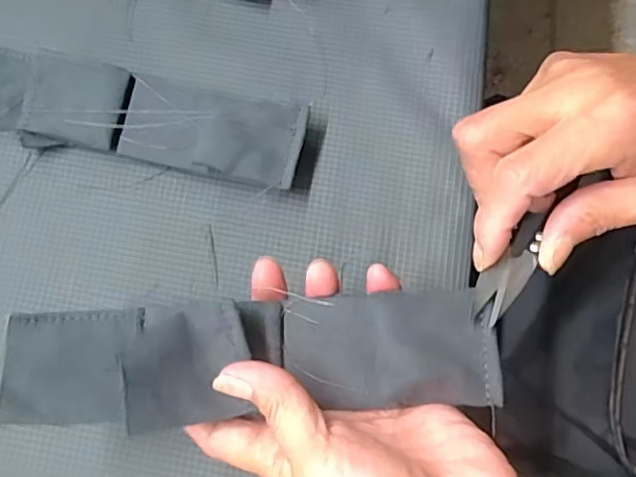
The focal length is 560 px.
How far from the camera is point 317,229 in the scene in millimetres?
290

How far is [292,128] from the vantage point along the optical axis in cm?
28.6

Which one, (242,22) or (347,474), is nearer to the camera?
(347,474)

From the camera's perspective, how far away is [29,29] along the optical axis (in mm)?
311

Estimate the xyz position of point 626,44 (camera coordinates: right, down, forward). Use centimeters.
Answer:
(64.8, -40.8, 120.0)

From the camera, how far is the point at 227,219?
291 mm

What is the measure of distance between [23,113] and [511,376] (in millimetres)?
309

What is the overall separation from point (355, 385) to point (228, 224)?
4.38 inches

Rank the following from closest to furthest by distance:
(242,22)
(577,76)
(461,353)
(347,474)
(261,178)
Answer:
(347,474) < (577,76) < (461,353) < (261,178) < (242,22)

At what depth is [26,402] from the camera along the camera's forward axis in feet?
0.690

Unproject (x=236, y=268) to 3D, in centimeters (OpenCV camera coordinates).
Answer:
(-4.2, 1.5, 28.5)

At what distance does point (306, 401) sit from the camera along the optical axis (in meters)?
0.199

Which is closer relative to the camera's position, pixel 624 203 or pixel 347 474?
pixel 347 474

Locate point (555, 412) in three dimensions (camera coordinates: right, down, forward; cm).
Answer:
(13.0, 9.5, 31.1)

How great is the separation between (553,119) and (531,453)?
19.7 cm

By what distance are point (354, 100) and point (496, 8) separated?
1060 millimetres

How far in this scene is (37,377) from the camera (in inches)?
8.46

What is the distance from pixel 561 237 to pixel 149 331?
0.160m

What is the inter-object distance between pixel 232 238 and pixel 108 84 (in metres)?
0.104

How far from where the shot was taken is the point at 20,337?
22.0cm

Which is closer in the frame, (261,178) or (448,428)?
(448,428)

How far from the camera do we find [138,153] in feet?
0.958

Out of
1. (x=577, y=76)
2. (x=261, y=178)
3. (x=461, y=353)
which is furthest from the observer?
(x=261, y=178)
